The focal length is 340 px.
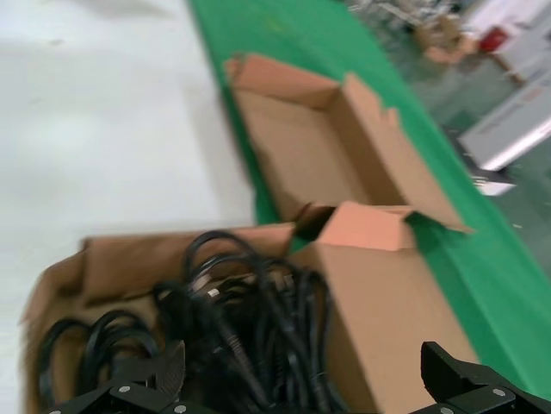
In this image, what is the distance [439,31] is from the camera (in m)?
4.60

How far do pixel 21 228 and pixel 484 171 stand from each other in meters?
2.61

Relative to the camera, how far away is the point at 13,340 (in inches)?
8.42

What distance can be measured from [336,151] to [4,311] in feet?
1.43

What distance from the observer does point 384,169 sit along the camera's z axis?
18.85 inches

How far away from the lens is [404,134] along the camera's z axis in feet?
2.30

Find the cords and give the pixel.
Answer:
[244, 319]

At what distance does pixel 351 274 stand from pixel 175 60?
0.36 meters

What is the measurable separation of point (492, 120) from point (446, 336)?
2282 millimetres

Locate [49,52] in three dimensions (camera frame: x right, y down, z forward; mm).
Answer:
(-247, -170, 362)

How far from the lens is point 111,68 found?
0.39 m

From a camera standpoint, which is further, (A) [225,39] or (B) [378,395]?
(A) [225,39]

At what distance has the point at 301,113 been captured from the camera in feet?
1.75

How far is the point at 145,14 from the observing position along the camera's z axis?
49.0 cm

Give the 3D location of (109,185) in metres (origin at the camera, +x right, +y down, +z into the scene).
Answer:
(-0.154, -0.021, 0.308)

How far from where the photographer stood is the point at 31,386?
0.563 ft

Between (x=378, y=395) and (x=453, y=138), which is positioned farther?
(x=453, y=138)

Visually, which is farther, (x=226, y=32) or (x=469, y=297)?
(x=226, y=32)
